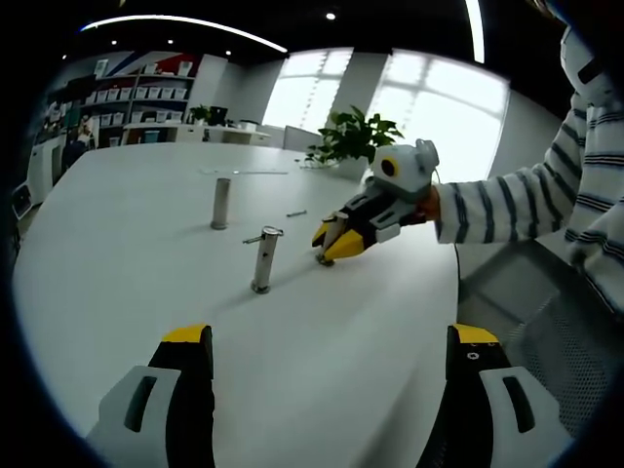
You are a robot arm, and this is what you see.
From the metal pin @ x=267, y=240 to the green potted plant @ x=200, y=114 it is 3370 mm.
